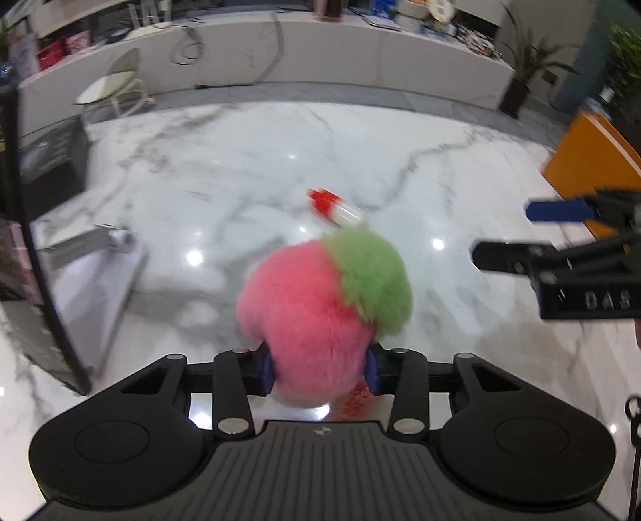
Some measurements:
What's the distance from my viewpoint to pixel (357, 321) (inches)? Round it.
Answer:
5 in
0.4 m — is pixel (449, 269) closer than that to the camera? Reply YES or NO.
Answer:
YES
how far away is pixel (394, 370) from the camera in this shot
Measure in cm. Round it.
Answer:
10 cm
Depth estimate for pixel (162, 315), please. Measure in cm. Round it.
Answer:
18 cm
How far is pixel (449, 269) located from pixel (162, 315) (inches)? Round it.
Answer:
8 in
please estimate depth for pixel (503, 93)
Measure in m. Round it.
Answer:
1.31 m
